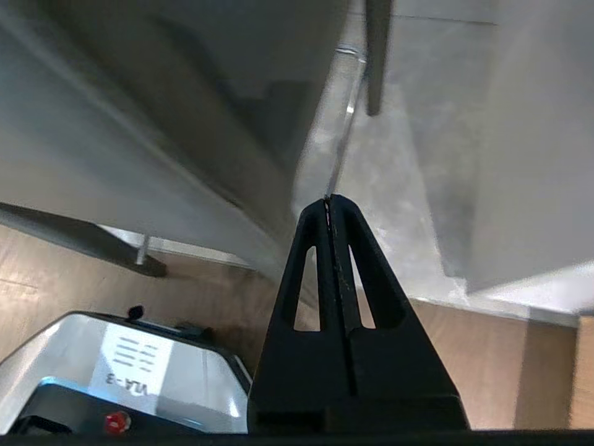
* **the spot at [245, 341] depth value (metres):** 0.744
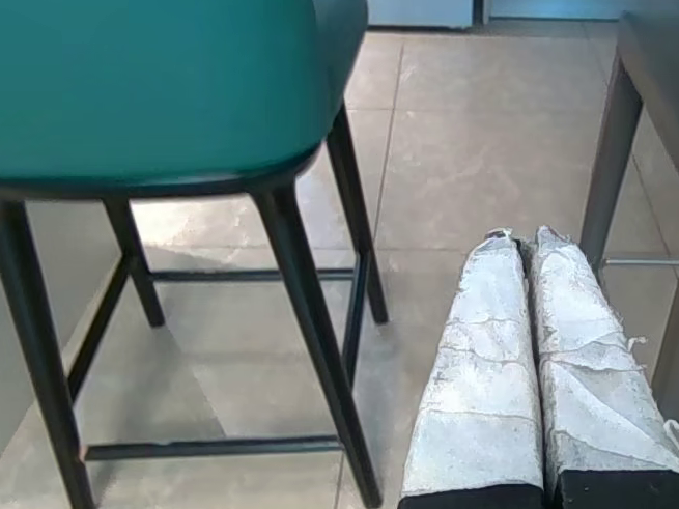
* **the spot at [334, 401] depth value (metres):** 0.815
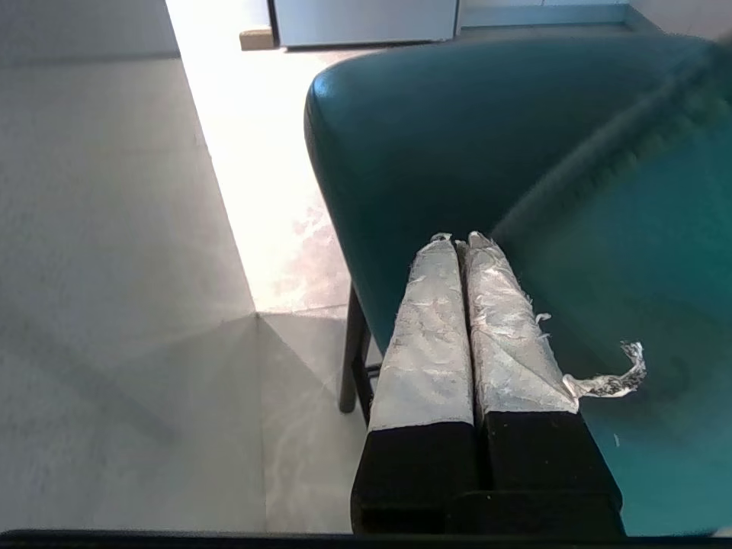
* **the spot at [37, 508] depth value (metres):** 0.203
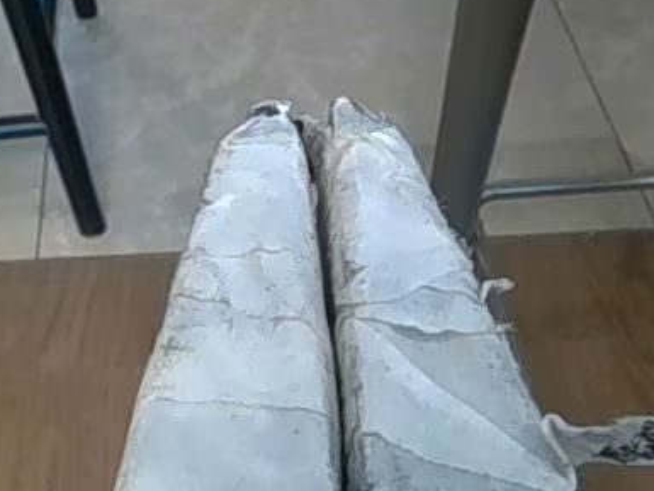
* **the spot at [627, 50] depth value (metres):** 1.296
